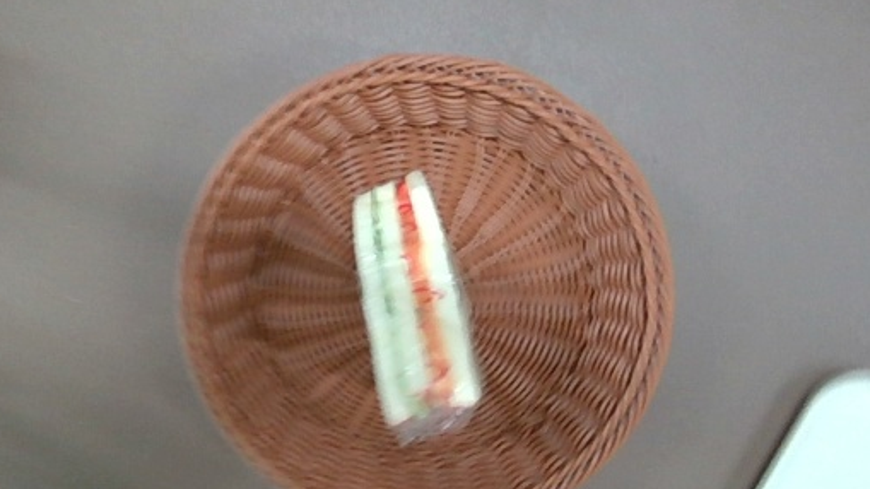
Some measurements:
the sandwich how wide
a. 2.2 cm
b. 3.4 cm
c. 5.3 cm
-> c. 5.3 cm
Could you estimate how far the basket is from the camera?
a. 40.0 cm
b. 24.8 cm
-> a. 40.0 cm
